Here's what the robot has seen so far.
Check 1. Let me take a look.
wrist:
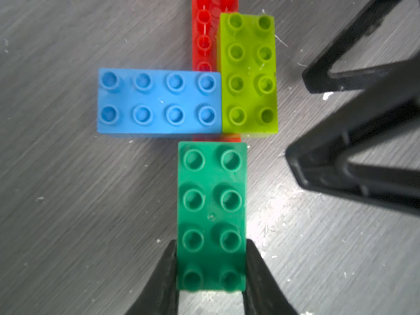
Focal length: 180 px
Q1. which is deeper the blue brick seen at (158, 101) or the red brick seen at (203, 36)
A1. The red brick

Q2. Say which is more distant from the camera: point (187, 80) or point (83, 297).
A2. Point (83, 297)

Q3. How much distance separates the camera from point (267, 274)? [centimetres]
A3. 7.0 cm

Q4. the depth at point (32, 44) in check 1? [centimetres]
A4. 11.9 cm

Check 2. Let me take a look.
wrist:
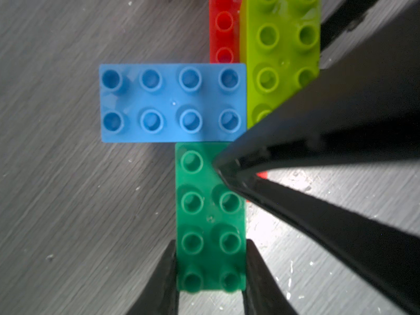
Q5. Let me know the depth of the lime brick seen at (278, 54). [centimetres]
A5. 7.2 cm

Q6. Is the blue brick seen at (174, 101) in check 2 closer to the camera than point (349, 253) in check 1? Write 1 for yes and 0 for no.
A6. 1

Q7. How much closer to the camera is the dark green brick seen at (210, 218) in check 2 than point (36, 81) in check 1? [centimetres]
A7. 4.2 cm

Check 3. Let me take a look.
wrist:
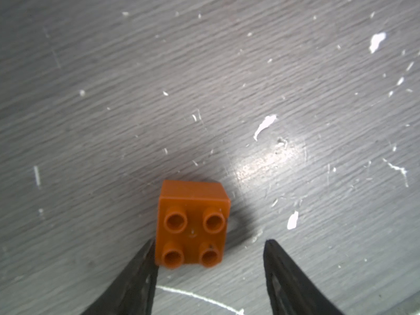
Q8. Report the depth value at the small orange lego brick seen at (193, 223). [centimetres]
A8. 7.6 cm

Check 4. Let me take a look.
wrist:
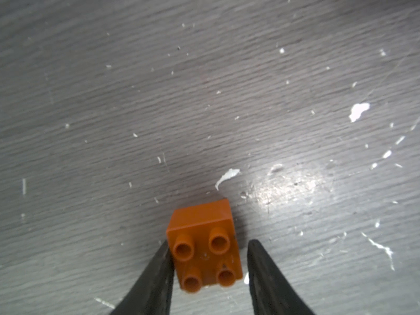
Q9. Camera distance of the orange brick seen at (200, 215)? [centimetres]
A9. 8.5 cm

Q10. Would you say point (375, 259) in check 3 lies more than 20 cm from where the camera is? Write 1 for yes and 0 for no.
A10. 0

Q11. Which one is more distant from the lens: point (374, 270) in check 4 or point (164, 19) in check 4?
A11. Point (374, 270) in check 4

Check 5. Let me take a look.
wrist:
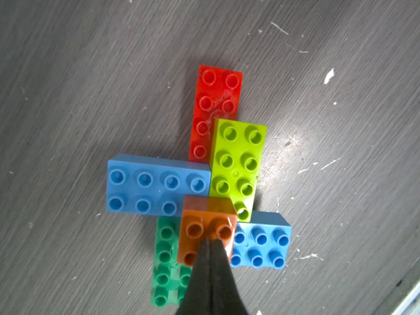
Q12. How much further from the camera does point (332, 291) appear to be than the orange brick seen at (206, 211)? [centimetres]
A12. 9.7 cm

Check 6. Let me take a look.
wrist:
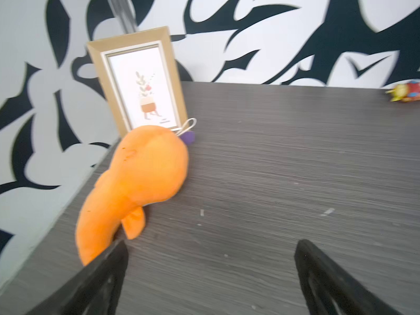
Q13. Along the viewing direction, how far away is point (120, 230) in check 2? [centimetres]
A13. 11.4 cm

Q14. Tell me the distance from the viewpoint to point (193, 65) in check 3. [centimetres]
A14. 8.1 cm

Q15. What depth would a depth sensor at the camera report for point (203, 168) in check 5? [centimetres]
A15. 11.7 cm

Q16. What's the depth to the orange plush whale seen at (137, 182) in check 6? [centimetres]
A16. 24.4 cm

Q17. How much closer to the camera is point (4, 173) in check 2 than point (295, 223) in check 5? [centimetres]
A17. 6.6 cm

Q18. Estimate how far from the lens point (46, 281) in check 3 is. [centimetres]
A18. 9.1 cm

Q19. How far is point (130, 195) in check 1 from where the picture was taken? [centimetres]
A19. 12.3 cm

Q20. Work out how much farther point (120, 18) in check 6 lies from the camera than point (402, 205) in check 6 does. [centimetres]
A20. 20.4 cm

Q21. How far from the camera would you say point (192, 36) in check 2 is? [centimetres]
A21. 11.0 cm

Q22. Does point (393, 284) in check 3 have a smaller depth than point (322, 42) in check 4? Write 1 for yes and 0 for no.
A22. 0

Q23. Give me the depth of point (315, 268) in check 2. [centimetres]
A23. 12.5 cm

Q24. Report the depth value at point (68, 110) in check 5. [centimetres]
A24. 13.2 cm

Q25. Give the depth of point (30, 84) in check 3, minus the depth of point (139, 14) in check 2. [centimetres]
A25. -3.5 cm

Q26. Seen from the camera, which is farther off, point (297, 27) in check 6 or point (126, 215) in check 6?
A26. Point (297, 27) in check 6

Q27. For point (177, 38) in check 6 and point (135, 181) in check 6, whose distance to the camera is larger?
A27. Point (177, 38) in check 6

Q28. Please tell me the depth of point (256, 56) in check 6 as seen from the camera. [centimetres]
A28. 46.9 cm

